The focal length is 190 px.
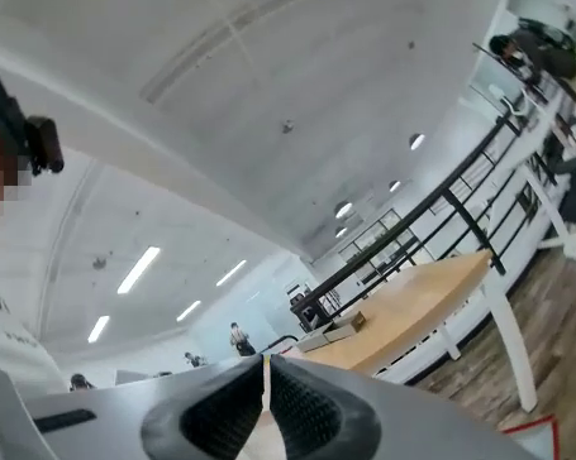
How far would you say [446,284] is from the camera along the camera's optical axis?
0.53 meters

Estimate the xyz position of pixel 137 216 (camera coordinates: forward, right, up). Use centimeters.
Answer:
(273.4, -254.7, 31.6)

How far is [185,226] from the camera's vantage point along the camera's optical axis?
12.360ft

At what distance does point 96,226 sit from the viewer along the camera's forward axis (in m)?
2.22

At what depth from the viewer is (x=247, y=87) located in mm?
2398

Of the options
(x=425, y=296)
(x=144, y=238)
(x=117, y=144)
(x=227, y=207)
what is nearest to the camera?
(x=425, y=296)

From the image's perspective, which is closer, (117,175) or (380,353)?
(380,353)

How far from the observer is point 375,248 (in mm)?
1378

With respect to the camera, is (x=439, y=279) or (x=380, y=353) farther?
(x=439, y=279)

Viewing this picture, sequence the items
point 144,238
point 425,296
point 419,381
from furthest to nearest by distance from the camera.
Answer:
point 144,238, point 419,381, point 425,296

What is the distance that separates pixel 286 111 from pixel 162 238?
3.38 m

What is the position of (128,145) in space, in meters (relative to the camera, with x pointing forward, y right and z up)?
(0.824, -0.844, 0.498)

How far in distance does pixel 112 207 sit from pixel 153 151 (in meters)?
2.30

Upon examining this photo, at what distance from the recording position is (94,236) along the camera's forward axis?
7.425ft

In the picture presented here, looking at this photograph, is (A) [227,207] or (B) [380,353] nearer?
(B) [380,353]

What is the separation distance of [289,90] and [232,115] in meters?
1.03

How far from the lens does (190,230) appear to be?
3.96m

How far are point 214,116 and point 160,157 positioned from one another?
1776 mm

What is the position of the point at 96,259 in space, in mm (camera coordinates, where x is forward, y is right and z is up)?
(1822, -2533, -293)

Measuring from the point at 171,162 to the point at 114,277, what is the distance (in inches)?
150.50

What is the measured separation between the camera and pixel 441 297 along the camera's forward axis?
0.48 metres

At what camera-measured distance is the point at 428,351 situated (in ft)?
3.61

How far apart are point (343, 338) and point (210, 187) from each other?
146.8cm
